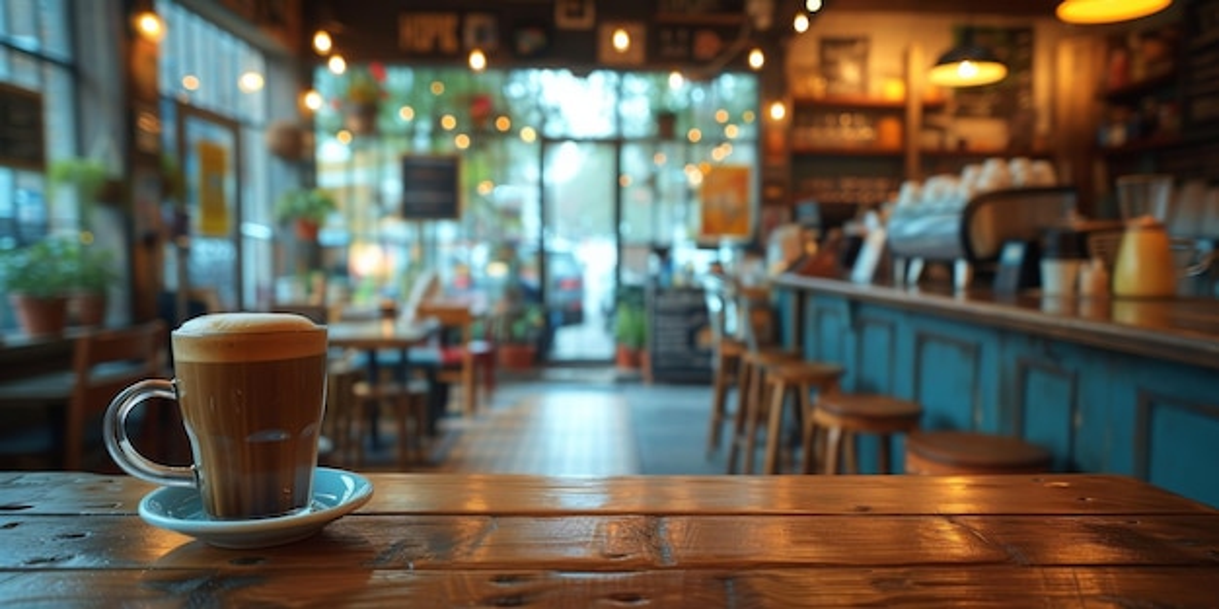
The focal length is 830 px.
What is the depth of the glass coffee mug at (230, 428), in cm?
69.5
